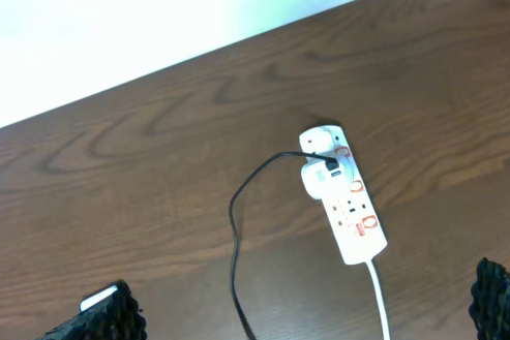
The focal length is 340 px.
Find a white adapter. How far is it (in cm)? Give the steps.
Pixel: (335, 186)
Opposite edges: (311, 128), (365, 261)
Apparent span = sqrt((365 - 311)**2 + (261 - 128)**2) = 144 px
Physical span ~ 20.7 cm
Depth = focal length * physical span / apparent span = 340 * 20.7 / 144 = 48.9 cm
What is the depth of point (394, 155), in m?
0.510
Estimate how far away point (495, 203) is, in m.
0.476
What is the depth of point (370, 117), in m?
0.527
